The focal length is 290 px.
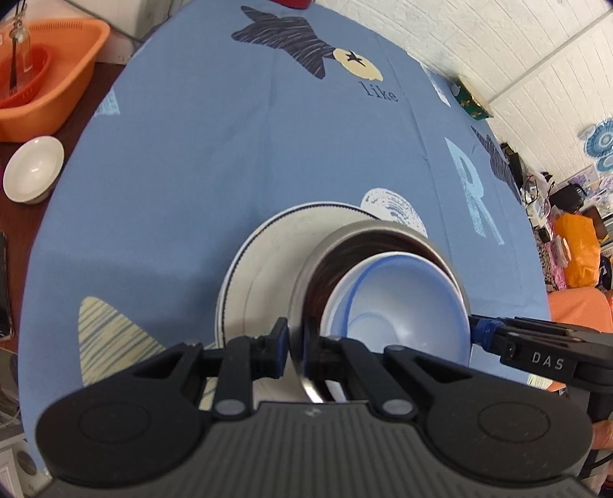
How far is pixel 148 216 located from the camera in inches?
7.30

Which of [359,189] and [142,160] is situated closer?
[142,160]

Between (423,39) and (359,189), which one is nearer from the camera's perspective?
(359,189)

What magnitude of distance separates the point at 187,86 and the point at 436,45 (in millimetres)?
734

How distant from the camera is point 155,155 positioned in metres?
0.202

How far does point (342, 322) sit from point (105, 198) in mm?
192

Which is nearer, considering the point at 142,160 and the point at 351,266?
the point at 351,266

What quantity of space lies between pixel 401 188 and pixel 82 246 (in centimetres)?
33.9

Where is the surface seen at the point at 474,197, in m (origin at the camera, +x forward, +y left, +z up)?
(0.454, -0.286, 0.104)

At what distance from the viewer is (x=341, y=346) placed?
10.0 centimetres

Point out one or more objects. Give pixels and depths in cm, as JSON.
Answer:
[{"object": "plate", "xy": [268, 261], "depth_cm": 17.4}, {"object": "steel bowl", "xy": [333, 249], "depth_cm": 16.4}]

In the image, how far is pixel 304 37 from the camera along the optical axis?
0.388 meters

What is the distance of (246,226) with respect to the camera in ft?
0.733

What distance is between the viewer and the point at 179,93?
232mm

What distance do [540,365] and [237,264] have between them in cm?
18.8

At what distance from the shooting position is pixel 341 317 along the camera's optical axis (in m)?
0.143

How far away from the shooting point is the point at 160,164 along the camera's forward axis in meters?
0.202

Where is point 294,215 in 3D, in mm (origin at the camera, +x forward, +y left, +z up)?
(188, 15, 26)
